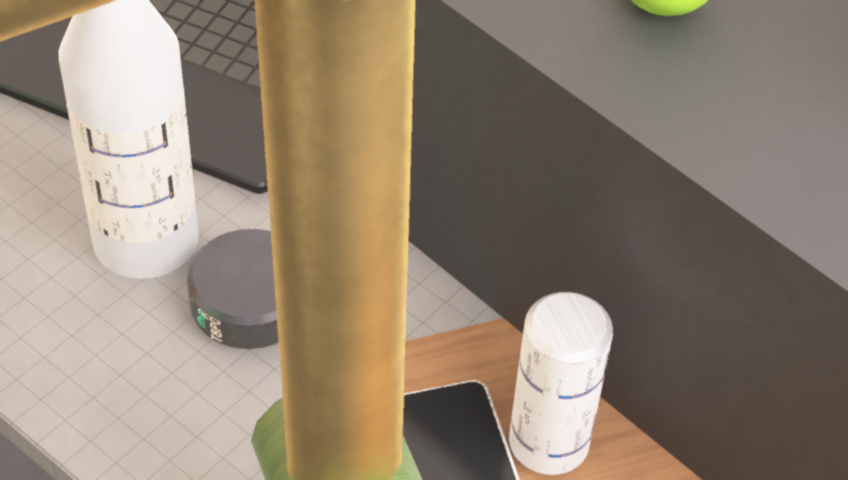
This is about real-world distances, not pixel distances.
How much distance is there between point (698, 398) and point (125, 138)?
0.400 metres

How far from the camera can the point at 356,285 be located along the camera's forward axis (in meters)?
0.747

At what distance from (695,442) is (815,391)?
140 mm

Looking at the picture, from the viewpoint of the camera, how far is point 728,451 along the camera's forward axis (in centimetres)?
105.7

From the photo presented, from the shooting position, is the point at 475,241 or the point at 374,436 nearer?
the point at 374,436

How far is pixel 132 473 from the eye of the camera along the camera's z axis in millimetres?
1087

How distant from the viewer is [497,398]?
1.134 m

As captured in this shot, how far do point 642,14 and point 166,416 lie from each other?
408 millimetres

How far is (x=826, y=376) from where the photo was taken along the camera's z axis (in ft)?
3.088

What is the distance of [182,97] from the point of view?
3.604ft

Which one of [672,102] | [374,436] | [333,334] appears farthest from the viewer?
[672,102]

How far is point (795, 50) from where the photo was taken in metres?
1.004

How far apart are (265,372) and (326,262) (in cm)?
42.2

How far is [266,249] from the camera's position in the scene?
1.165 metres

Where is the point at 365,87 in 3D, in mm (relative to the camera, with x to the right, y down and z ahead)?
(-23, -59, 652)

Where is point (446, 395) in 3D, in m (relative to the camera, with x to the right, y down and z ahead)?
(0.015, 0.104, 1.124)

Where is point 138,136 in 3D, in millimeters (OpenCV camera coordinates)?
(-184, -67, 1079)

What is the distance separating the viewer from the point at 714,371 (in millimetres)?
1020

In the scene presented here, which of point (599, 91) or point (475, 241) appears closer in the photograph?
point (599, 91)

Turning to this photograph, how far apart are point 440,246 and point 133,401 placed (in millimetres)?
240

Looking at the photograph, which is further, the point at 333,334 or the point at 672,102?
the point at 672,102

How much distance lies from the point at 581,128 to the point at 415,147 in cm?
18.2

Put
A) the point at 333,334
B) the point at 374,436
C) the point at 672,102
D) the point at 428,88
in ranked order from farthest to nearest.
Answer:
the point at 428,88 > the point at 672,102 > the point at 374,436 > the point at 333,334
